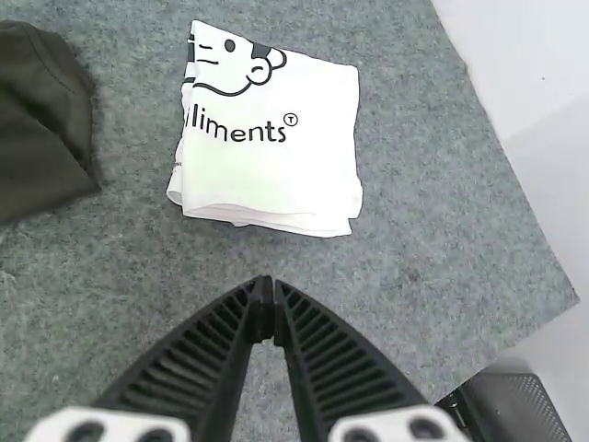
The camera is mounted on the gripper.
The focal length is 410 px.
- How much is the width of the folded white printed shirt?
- About 14.1 cm, judging by the image.
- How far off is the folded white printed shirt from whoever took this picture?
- Depth: 32.6 cm.
